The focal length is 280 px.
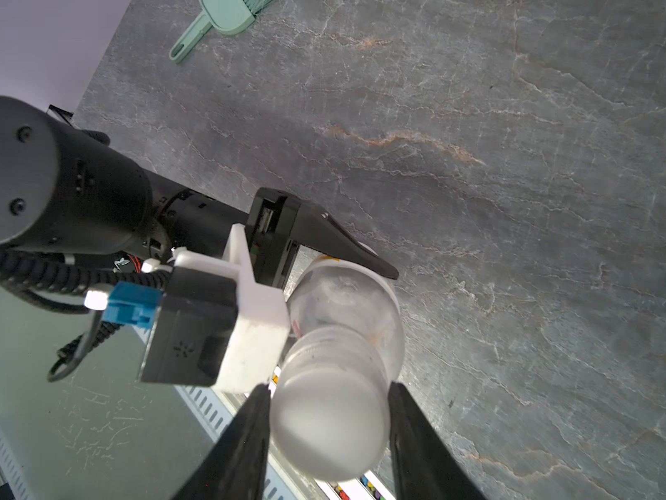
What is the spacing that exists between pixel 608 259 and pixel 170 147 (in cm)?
52.3

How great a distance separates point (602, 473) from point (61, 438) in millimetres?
687

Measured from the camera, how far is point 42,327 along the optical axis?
0.462 m

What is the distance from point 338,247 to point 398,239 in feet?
0.463

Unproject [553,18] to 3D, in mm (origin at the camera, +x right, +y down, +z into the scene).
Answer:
(211, -206, 268)

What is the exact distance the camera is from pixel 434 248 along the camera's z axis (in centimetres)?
28.9

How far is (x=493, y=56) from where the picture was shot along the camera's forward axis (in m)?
0.281

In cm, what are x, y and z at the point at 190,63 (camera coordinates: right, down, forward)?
(-21.0, -25.4, 39.8)

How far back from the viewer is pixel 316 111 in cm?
33.6

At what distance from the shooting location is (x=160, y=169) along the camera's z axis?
405mm

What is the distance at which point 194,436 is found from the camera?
36.6 cm

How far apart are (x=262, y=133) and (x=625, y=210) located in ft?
1.233

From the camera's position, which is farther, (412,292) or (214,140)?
(214,140)

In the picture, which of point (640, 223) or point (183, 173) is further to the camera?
point (183, 173)

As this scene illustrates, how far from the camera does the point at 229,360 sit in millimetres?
98

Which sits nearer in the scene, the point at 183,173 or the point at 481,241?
the point at 481,241

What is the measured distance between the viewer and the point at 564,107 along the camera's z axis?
262 millimetres

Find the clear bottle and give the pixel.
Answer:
(346, 304)
